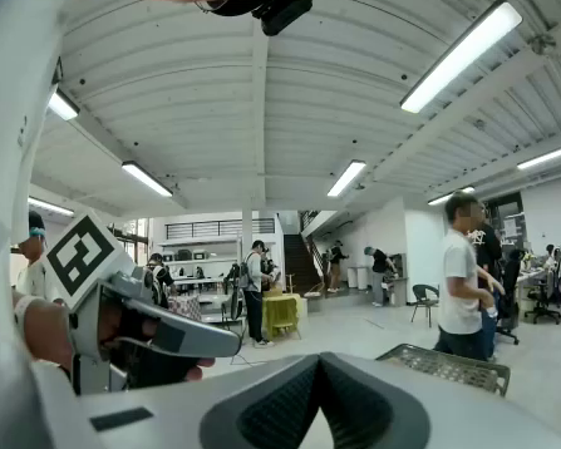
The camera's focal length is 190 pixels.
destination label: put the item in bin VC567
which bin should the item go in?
bin VC567
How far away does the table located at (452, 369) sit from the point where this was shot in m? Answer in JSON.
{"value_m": 0.46}
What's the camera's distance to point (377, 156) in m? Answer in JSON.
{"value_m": 2.77}
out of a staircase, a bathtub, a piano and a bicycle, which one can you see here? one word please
staircase
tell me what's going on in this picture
it's a wide view of a busy white workshop-like room with several people standing around, a gripper in the foreground and long lights on the ceiling.
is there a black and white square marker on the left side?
yes, there is
